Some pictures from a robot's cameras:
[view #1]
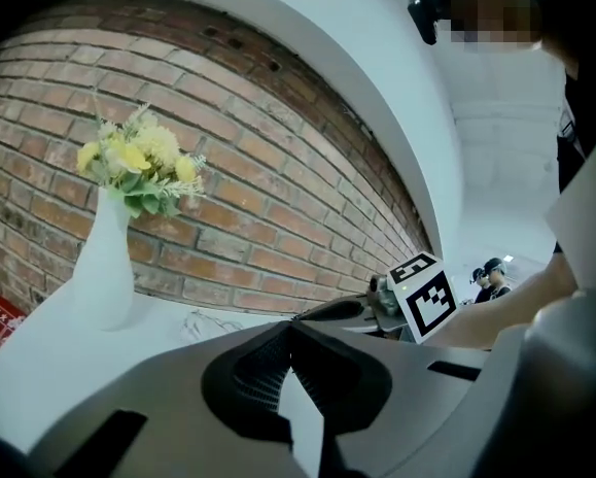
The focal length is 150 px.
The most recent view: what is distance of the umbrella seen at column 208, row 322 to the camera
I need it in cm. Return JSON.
{"value_cm": 19.7}
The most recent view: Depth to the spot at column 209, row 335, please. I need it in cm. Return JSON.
{"value_cm": 18.4}
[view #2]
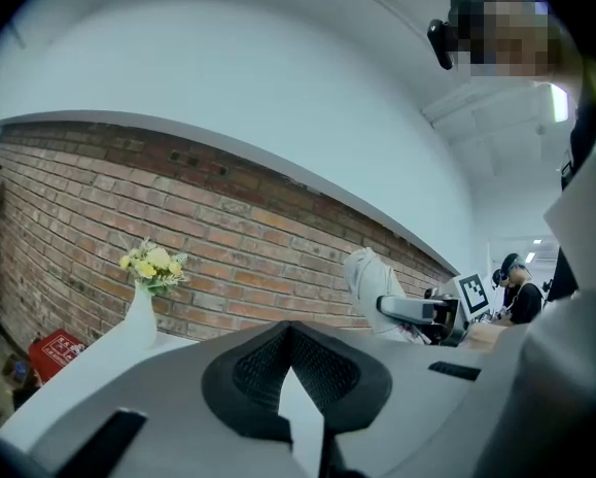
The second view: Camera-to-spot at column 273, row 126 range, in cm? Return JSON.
{"value_cm": 44.3}
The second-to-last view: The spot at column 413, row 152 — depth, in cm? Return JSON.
{"value_cm": 43.9}
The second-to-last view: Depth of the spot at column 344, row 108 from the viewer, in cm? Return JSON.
{"value_cm": 40.9}
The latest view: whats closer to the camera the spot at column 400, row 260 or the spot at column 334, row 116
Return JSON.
{"value": "spot at column 334, row 116"}
